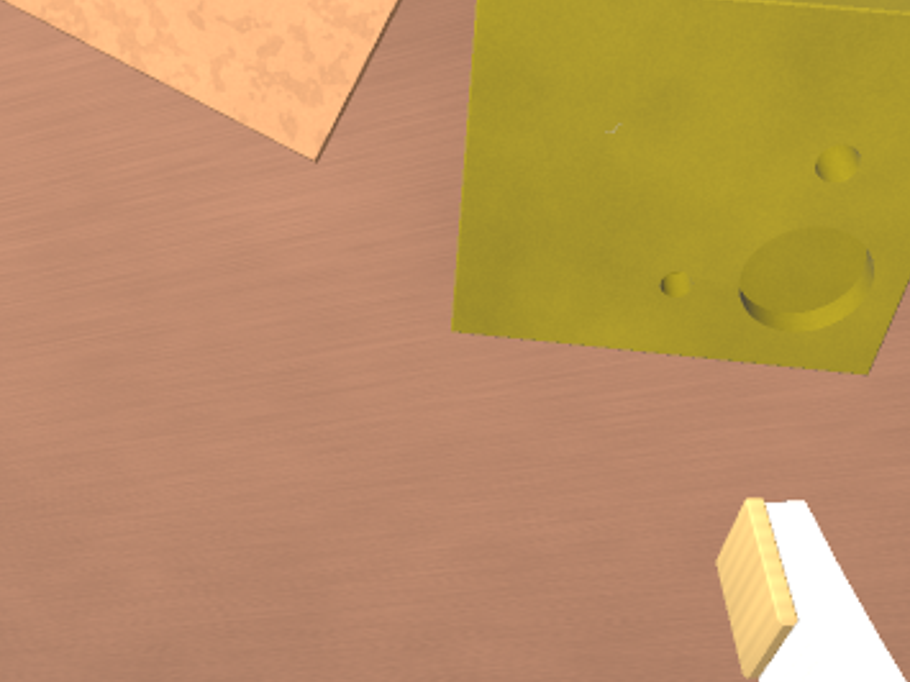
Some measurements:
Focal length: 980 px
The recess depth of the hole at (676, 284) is 0.9 cm.
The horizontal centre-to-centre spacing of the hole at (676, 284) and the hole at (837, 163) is 4.3 cm.
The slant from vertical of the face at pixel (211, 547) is 90 degrees.
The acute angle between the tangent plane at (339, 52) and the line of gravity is 90 degrees.
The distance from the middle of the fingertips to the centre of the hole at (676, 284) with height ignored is 6.8 cm.
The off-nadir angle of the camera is 39 degrees.
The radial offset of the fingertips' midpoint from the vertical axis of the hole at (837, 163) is 8.6 cm.
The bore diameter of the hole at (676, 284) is 0.7 cm.
